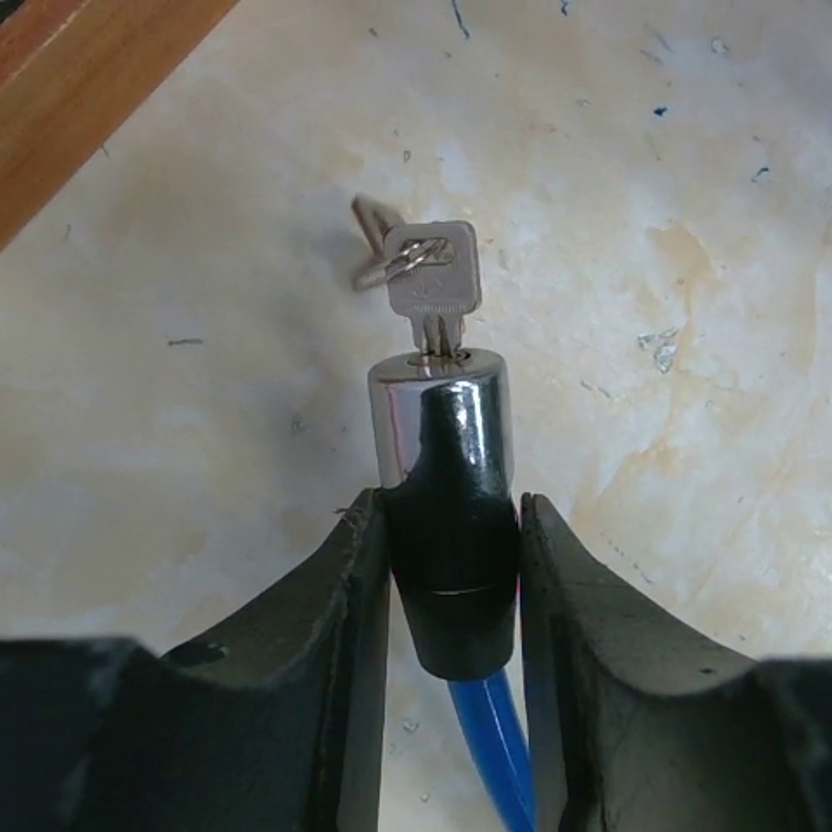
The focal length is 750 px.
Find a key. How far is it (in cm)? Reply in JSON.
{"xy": [437, 286], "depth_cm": 13.3}
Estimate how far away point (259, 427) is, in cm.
17.0
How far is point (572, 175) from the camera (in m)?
0.19
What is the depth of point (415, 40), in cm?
17.6
